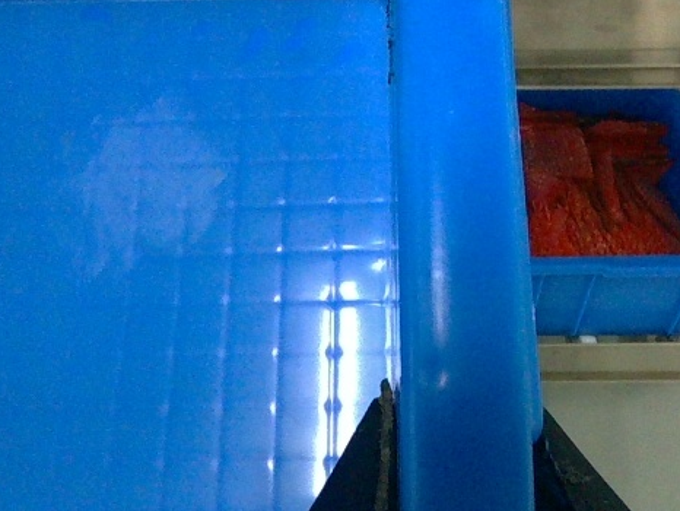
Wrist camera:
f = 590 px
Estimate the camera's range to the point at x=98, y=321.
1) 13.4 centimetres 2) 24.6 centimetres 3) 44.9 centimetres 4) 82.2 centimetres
2

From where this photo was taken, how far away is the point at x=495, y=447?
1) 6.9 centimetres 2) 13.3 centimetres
1

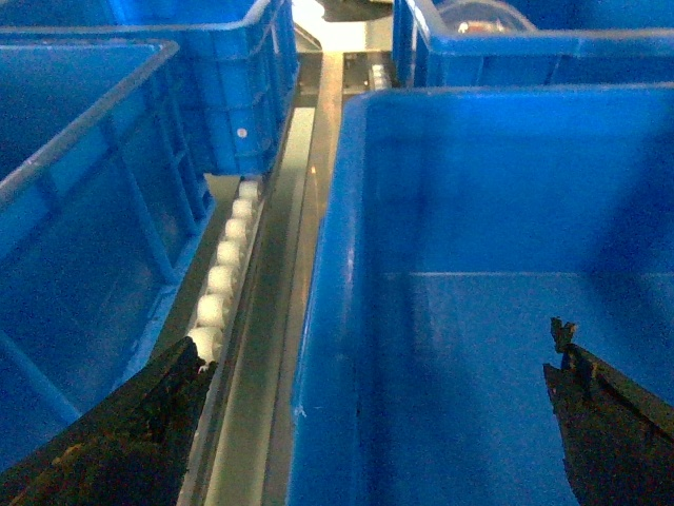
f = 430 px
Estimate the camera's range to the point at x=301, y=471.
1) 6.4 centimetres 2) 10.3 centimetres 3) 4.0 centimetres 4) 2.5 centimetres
2

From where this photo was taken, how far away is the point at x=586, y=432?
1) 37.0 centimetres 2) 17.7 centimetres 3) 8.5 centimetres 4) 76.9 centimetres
3

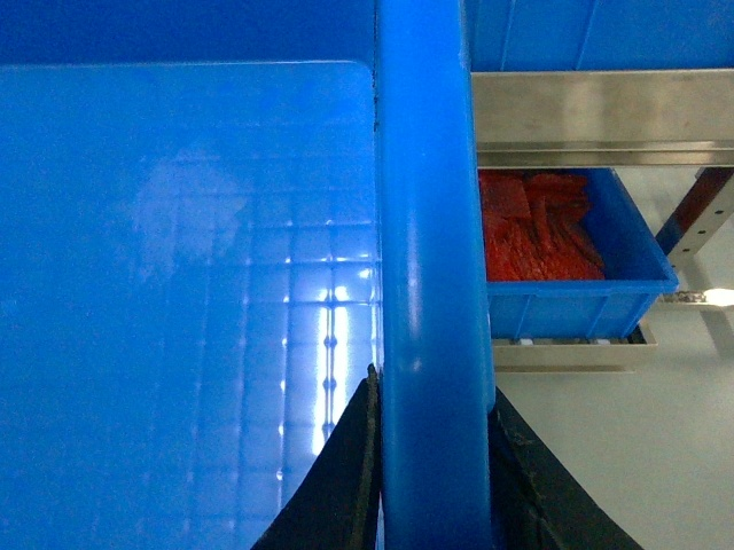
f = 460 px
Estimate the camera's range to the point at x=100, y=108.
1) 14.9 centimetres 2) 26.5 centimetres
2

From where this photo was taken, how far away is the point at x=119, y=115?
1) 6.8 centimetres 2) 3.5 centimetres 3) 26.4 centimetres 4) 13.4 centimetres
3

